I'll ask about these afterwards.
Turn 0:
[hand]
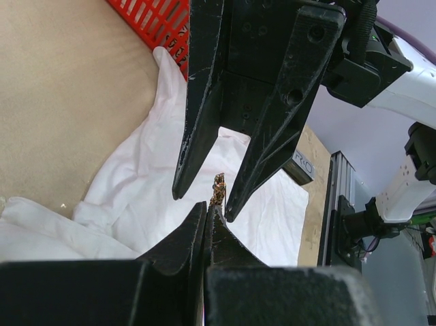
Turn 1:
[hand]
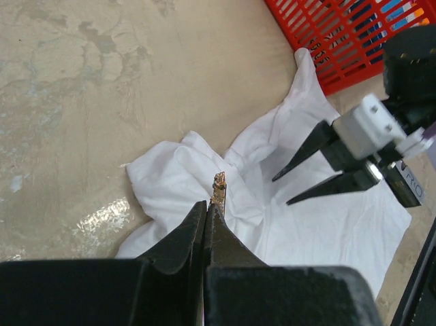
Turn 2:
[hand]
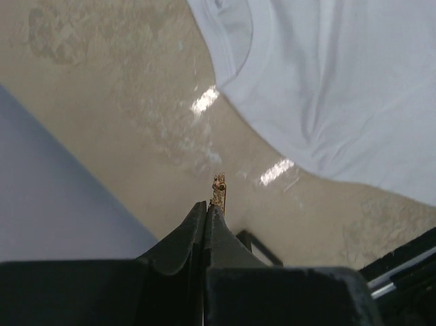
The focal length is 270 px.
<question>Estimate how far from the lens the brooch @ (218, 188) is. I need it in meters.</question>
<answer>0.154 meters.</answer>
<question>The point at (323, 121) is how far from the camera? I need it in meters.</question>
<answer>Depth: 0.306 meters.</answer>
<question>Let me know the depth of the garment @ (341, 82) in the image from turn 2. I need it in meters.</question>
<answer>0.292 meters from the camera.</answer>
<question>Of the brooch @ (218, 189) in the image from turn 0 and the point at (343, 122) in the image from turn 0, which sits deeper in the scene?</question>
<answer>The farther one is the point at (343, 122) in the image from turn 0.</answer>
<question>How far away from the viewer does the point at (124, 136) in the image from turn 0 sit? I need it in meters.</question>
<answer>It's roughly 0.364 meters from the lens.</answer>
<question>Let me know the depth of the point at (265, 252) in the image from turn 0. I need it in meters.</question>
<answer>Maybe 0.459 meters.</answer>
